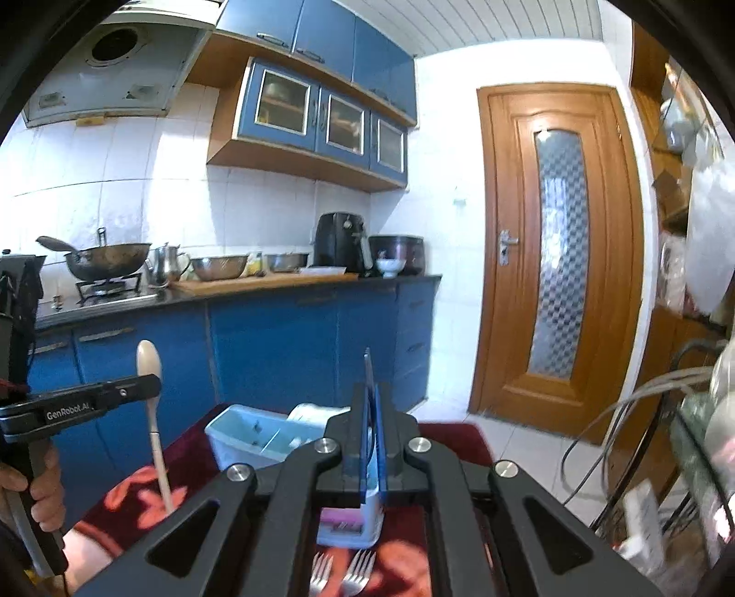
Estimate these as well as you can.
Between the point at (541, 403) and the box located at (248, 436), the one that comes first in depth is the box located at (248, 436).
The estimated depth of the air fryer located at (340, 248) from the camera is 123.4 cm.
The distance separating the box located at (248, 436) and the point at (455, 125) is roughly 176.4 cm.
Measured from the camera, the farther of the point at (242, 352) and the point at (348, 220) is the point at (348, 220).
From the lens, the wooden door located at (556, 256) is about 113.9 cm away.
